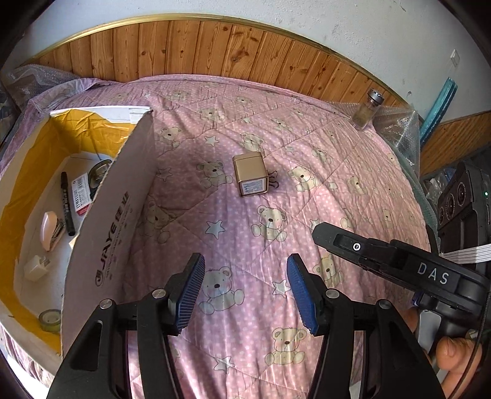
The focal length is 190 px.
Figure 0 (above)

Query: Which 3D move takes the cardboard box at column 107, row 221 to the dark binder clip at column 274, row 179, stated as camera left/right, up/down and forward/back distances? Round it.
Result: 18 cm right; 6 cm up; 20 cm forward
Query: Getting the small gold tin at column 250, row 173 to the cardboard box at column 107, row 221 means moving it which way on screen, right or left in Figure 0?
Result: left
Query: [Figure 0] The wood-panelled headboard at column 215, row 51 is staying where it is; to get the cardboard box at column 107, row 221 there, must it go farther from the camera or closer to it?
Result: farther
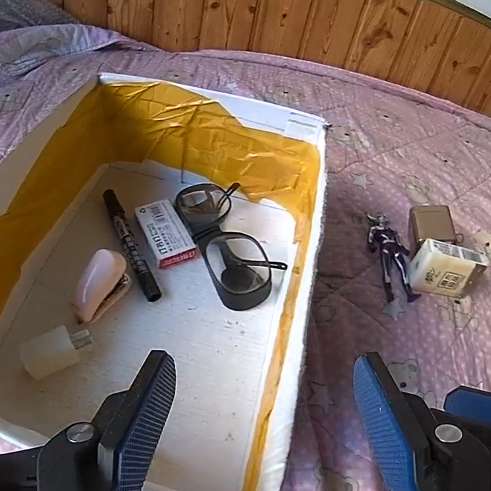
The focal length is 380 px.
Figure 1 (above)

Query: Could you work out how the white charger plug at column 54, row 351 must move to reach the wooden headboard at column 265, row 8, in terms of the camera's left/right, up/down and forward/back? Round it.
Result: 15 cm right; 51 cm up; 32 cm forward
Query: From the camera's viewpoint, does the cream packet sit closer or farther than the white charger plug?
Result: farther
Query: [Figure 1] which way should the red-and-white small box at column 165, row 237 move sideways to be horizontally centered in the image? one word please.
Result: right
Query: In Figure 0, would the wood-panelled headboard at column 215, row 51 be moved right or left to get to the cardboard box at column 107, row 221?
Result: left
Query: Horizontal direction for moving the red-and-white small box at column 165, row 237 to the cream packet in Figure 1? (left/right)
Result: right
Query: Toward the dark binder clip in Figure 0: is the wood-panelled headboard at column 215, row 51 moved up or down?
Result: down
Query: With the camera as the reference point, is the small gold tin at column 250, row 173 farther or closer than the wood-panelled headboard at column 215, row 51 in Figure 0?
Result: closer
